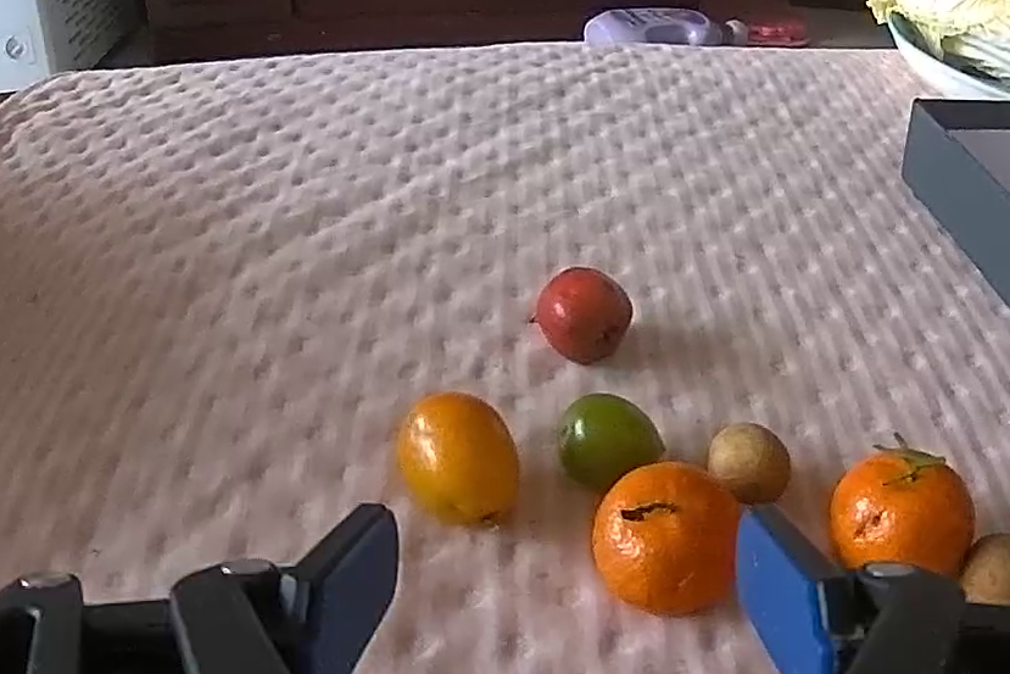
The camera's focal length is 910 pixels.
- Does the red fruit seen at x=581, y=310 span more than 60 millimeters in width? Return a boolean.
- false
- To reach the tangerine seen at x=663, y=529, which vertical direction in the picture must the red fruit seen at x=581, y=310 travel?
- down
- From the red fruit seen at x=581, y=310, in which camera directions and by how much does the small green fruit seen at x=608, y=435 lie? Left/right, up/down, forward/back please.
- right: 7 millimeters, down: 36 millimeters, back: 44 millimeters
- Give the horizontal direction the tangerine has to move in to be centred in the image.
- left
